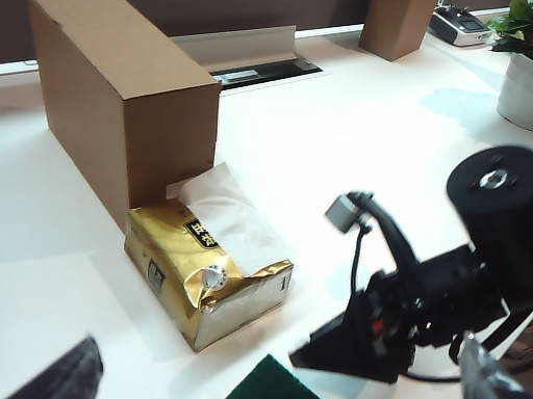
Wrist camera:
the tissue pack at pixel <197, 282> approach depth from fingertips (metres)	0.235
measured fingertip distance to the brown cardboard box at pixel <132, 105> (metres)	0.341
the tissue pack at pixel <197, 282> left or right of hand	left
